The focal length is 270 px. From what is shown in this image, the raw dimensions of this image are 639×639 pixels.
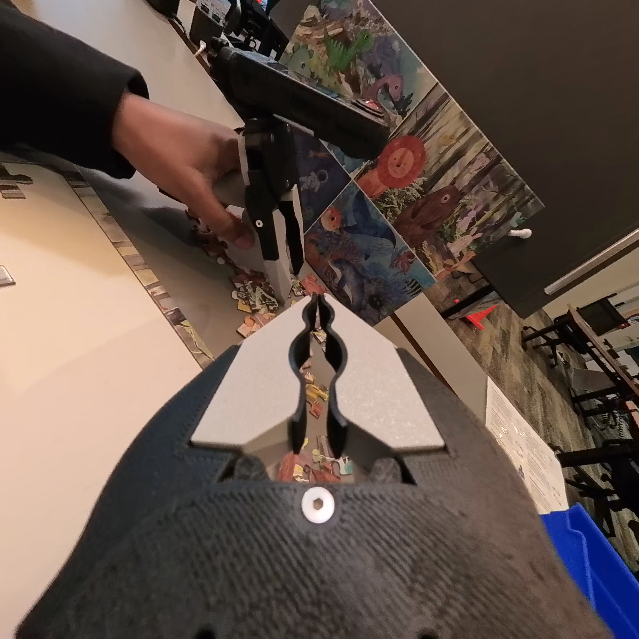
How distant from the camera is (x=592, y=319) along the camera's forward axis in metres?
3.804

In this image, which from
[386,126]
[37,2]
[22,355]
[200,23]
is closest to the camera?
[22,355]

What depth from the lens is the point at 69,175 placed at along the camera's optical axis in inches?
8.64

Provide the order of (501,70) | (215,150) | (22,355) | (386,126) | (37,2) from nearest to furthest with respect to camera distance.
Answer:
(22,355) → (386,126) → (215,150) → (501,70) → (37,2)

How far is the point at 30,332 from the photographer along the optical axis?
6.15 inches

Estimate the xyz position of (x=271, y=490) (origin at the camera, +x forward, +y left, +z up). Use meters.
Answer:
(0.052, 0.009, -0.033)

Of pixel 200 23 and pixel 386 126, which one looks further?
pixel 200 23

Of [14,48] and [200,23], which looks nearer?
[14,48]

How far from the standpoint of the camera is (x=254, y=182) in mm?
197

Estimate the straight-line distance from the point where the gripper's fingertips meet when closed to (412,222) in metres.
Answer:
0.195

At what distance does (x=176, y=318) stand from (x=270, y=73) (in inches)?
7.13

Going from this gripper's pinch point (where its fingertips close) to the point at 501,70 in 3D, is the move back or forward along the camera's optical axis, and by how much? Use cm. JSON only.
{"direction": "forward", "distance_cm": 11.6}

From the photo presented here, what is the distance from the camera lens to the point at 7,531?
4.64 inches

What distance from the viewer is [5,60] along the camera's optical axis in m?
0.158

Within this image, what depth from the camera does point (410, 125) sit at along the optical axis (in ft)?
0.870

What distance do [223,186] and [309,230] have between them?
14.3 cm

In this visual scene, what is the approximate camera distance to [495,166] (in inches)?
9.72

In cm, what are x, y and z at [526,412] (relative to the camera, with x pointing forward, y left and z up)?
(244.1, -188.0, -84.4)

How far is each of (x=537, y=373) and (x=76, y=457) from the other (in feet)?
14.125

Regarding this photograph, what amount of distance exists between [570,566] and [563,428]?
3723 mm

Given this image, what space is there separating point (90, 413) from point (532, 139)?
17.18 inches

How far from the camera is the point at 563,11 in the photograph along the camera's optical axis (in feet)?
0.819

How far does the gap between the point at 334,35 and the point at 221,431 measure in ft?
1.222

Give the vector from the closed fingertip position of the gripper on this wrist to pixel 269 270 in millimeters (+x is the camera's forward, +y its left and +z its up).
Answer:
(95, 46, 31)

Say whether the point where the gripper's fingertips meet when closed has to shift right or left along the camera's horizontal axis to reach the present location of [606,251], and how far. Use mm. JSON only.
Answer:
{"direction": "right", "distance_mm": 295}

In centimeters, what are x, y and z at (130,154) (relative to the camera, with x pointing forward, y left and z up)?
(20.0, 14.1, 12.3)
